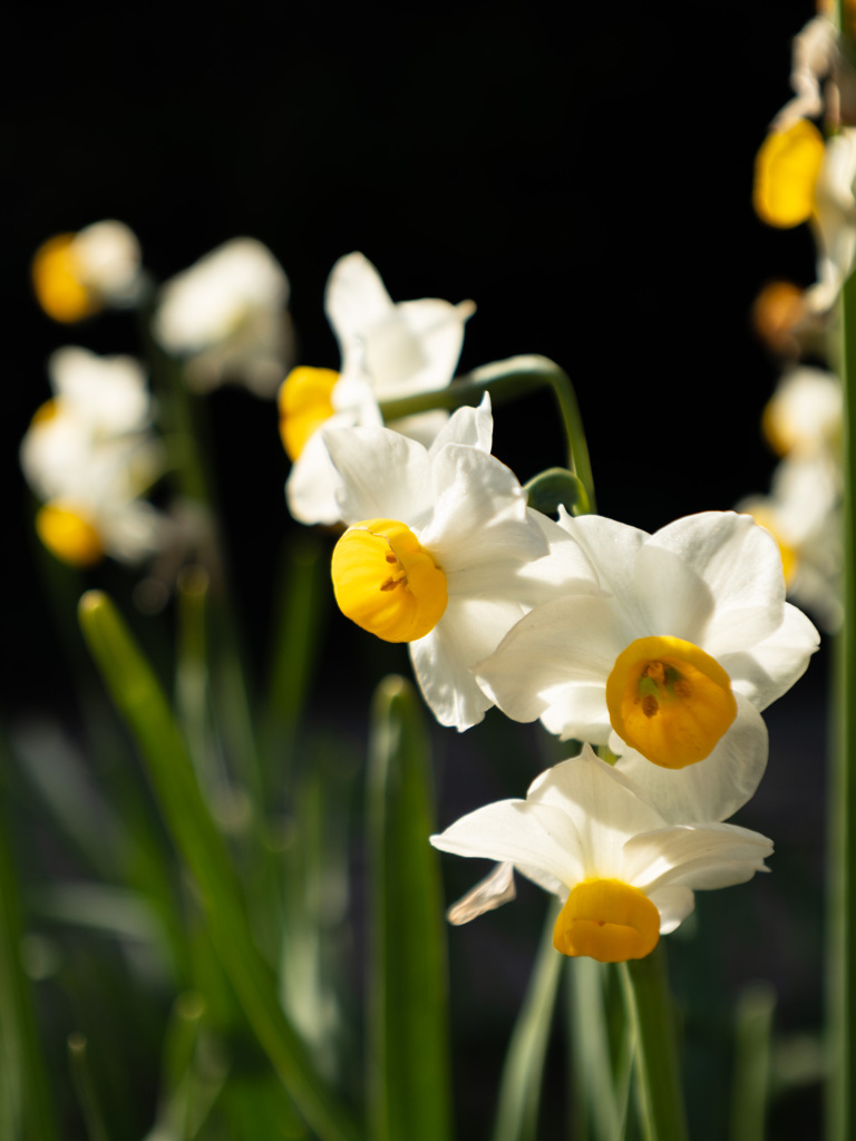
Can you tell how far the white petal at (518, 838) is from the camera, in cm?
approx. 15.5 cm
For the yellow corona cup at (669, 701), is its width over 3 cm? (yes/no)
no
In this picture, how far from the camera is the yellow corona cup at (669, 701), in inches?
approx. 5.5 in
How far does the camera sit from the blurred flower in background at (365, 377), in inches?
approx. 6.8 in
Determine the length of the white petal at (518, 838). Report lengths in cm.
approx. 1.6 cm
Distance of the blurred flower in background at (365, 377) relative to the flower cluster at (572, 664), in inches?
approx. 1.8 in
